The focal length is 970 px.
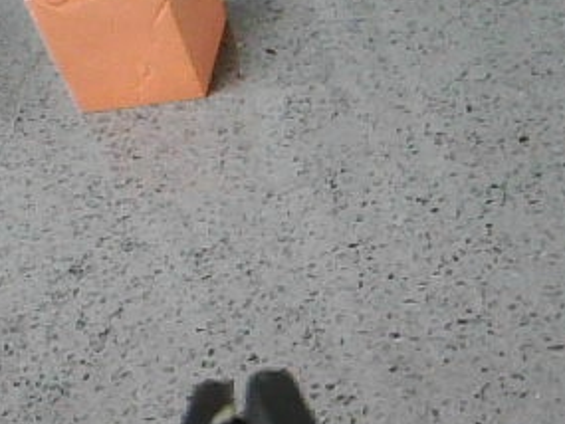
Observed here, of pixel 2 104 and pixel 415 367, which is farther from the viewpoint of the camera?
pixel 2 104

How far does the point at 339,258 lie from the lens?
1.089 feet

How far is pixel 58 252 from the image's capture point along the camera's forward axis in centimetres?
37.0

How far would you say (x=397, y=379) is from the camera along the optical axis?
0.962 ft

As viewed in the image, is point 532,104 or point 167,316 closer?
point 167,316

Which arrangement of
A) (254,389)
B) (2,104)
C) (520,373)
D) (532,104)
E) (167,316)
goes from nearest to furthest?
(254,389) → (520,373) → (167,316) → (532,104) → (2,104)

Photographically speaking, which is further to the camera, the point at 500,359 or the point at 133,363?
the point at 133,363

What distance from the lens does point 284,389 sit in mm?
110

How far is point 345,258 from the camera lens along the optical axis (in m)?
0.331

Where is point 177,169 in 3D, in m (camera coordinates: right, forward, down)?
(-0.042, 0.386, -0.017)

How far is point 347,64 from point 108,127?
10.6 cm

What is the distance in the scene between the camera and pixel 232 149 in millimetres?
386

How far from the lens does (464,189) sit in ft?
1.117

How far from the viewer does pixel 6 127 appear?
43.6cm

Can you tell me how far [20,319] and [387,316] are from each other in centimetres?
13.3

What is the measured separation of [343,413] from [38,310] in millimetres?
124

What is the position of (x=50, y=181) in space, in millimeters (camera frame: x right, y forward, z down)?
(-96, 401, -13)

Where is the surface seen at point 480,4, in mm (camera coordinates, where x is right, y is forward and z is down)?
(83, 412, -87)

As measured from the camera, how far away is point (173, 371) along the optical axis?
316 millimetres

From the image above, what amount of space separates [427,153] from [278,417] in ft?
0.869

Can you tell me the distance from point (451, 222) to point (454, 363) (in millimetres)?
57

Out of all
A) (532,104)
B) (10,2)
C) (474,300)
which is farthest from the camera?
(10,2)

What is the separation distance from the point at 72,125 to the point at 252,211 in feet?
0.365
